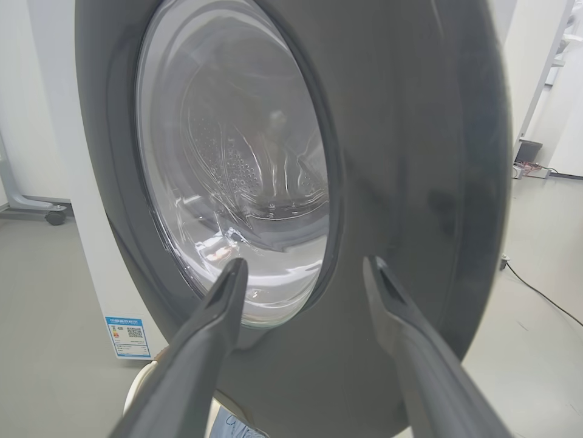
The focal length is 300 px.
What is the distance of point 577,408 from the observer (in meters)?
0.58

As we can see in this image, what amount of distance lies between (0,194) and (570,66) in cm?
397.4

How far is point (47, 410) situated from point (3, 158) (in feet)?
3.11

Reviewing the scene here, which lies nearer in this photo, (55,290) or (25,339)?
(25,339)

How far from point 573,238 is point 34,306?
7.314 feet

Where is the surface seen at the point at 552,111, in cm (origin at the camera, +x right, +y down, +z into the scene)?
(243.3, -100.4, 269.0)

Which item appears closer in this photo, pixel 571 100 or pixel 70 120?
pixel 70 120

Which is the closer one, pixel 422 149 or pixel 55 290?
pixel 422 149

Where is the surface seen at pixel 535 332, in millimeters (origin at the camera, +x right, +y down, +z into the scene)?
(692, 321, 797)

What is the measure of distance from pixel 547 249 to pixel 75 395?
69.15 inches

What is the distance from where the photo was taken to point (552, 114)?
8.859ft

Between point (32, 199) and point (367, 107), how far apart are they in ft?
4.58

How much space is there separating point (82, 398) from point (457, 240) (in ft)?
2.29

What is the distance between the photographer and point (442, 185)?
11.2cm

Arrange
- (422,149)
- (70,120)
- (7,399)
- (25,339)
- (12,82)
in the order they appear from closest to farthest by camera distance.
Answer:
(422,149) < (70,120) < (7,399) < (25,339) < (12,82)

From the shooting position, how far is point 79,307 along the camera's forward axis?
29.12 inches

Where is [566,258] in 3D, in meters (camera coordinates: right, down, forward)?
(1.201, 0.170, 1.238)

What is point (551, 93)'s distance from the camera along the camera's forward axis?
8.878 ft

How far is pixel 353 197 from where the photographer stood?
139 mm

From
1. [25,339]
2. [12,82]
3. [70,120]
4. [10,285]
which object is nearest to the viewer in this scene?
[70,120]

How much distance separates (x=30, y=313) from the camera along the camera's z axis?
707mm

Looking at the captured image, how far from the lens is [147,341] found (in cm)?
56.6

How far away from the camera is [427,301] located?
124 millimetres
